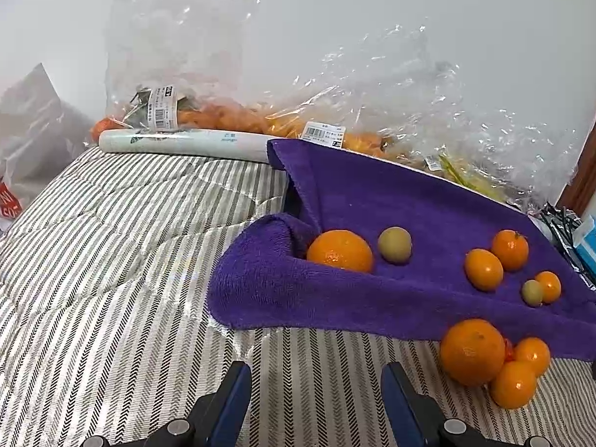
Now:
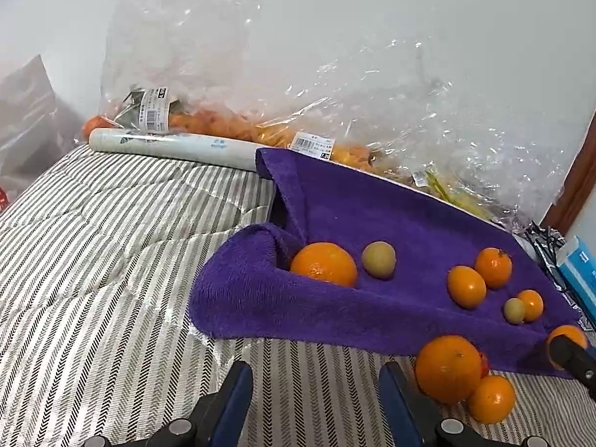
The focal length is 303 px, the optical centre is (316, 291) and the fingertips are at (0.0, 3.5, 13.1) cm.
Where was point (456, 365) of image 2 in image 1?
[479, 348]
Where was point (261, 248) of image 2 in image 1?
[276, 238]
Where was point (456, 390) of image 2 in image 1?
[479, 374]
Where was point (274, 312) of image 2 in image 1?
[291, 302]
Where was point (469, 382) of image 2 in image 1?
[492, 366]
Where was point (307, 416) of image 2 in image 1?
[328, 404]
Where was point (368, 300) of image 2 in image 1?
[385, 285]
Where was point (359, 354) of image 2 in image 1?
[379, 342]
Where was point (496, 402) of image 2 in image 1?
[517, 387]
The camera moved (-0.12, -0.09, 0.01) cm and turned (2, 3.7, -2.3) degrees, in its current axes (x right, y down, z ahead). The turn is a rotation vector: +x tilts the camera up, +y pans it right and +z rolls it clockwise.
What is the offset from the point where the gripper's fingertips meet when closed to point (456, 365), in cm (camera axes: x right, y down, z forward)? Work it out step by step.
Match in image 1: (479, 348)
Lens distortion: too large to triangulate
Estimated depth ≈ 15.4 cm
Right of the camera ≈ 7.9 cm
Down from the camera ≈ 4.2 cm
From the fingertips = (right, down, depth) − fingertips = (7.9, 4.2, 15.4) − (0.0, 3.5, 13.1) = (7.9, 0.7, 2.3) cm
If I closed now, would that point be between the fingertips? no
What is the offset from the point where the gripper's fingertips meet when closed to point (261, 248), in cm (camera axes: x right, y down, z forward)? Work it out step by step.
Match in image 1: (276, 238)
Lens distortion: small
Corrected for the turn = (276, 238) rotated by (-2, -3.7, 2.3) degrees = (258, 246)
Disparity in x = 258 − 261 = -3 px, too small to triangulate
Estimated depth ≈ 16.2 cm
Right of the camera = (x − centre x) × depth ÷ focal length = (261 − 316) × 16.2 ÷ 303 = -2.9 cm
Down from the camera = (y − centre y) × depth ÷ focal length = (248 − 291) × 16.2 ÷ 303 = -2.3 cm
From the fingertips = (right, down, depth) − fingertips = (-2.9, -2.3, 16.2) − (0.0, 3.5, 13.1) = (-2.9, -5.8, 3.1) cm
If I closed now, would that point be between the fingertips? no
